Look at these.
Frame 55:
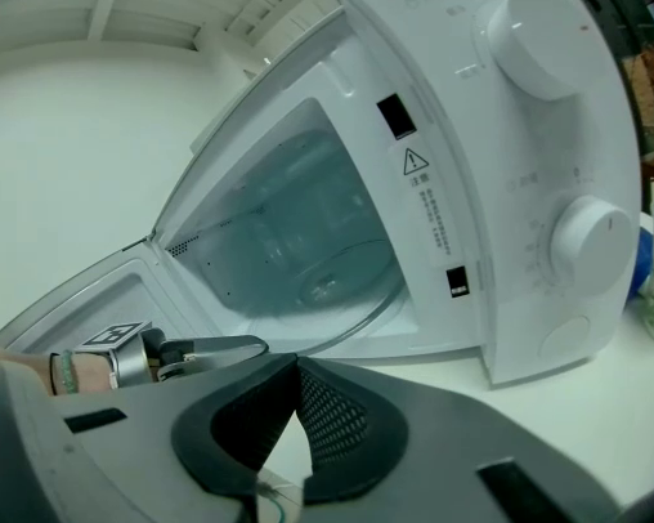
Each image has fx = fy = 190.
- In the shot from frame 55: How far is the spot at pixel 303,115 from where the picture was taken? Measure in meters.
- 0.110 meters
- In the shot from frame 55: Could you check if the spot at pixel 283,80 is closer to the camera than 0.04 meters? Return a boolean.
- False
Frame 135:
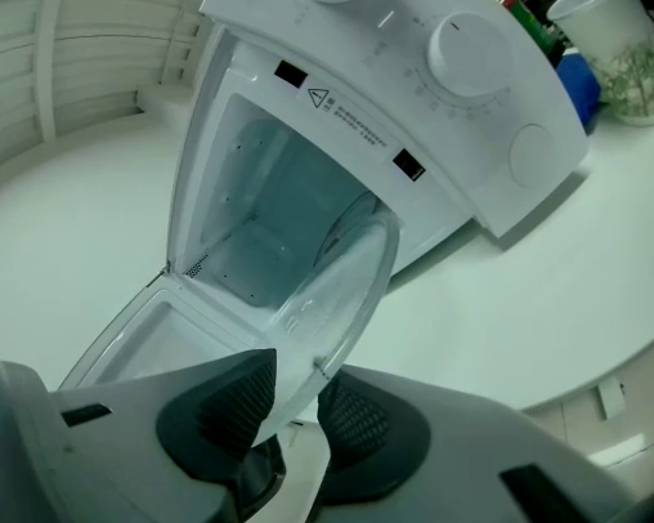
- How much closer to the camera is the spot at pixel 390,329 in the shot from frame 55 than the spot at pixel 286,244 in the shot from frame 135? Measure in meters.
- 0.332 meters
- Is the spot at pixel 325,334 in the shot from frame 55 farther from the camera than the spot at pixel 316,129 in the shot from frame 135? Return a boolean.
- True
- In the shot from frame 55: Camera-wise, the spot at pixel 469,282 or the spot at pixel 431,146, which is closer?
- The spot at pixel 431,146
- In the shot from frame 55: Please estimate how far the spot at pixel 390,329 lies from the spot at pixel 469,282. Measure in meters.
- 0.078 meters
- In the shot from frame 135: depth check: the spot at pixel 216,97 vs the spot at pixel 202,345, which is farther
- The spot at pixel 202,345
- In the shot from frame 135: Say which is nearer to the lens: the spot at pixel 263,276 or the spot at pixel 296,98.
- The spot at pixel 296,98
